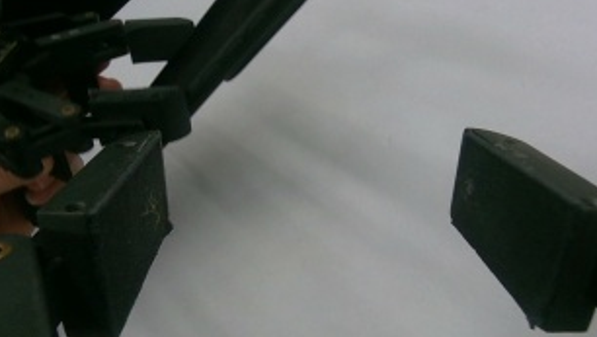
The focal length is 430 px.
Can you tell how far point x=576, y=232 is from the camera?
2.8 in.
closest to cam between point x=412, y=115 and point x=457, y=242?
Point x=457, y=242.
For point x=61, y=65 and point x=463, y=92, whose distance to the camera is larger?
Point x=463, y=92.
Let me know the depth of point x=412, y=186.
9.4 in.
